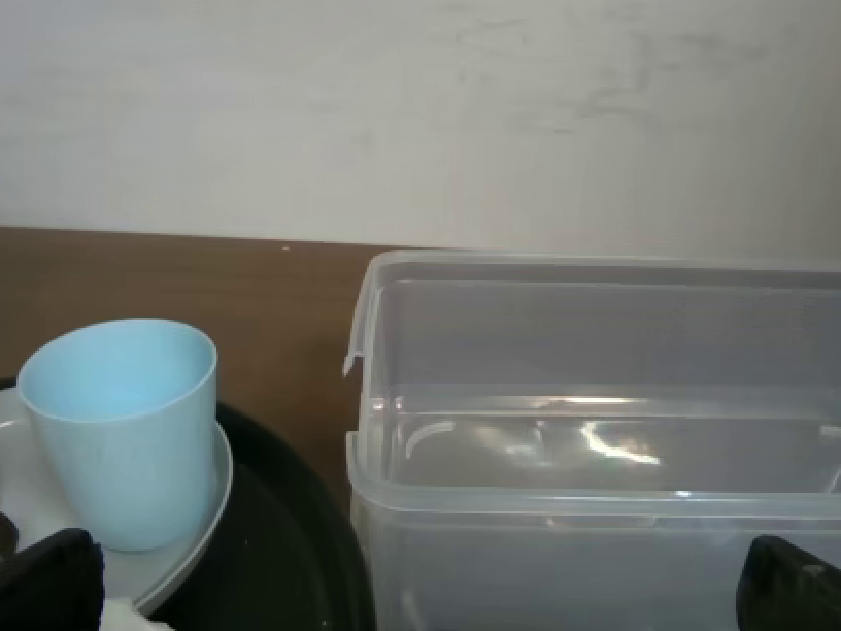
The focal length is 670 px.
the blue cup at x=118, y=382 grip opening	7 centimeters
the blue cup at x=118, y=382 len	10 centimeters
the blue cup at x=118, y=382 depth estimate	30 centimeters
